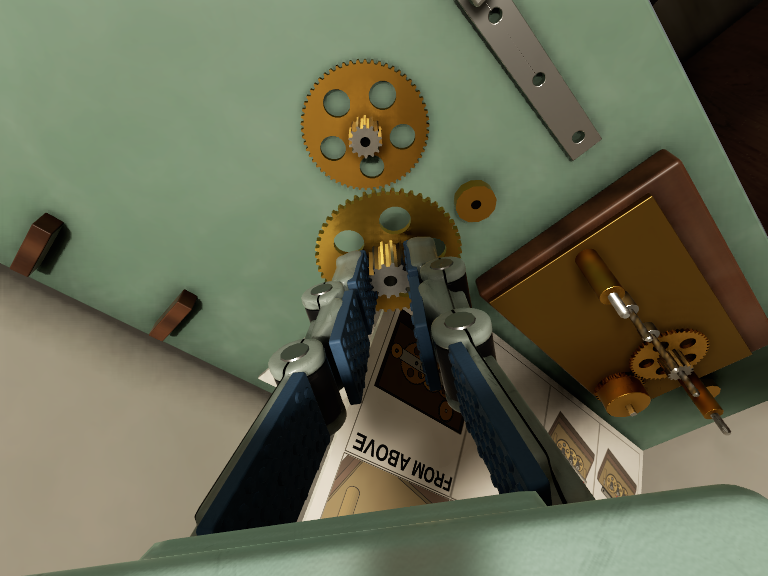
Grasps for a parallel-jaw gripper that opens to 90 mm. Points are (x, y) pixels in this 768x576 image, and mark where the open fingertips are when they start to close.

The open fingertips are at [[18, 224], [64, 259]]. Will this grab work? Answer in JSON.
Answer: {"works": true}

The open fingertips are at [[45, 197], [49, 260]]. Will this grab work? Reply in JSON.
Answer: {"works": false, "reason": "finger_hits_object"}

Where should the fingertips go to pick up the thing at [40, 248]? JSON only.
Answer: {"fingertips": [[13, 227], [67, 255]]}

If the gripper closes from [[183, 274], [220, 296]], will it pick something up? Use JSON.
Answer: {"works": false, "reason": "misses"}

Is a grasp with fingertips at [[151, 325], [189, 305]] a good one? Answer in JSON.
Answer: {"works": false, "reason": "finger_hits_object"}

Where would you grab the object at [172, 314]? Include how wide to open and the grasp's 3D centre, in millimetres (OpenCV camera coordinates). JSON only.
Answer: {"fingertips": [[154, 300], [195, 321]], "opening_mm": 35, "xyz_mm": [-170, 19, 340]}

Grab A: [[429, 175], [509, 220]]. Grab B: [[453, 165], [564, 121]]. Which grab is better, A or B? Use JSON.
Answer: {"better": "A", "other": "misses"}

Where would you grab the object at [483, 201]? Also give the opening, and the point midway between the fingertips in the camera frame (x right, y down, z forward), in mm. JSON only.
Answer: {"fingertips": [[439, 210], [507, 180]], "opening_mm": 48, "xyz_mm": [60, -62, 282]}

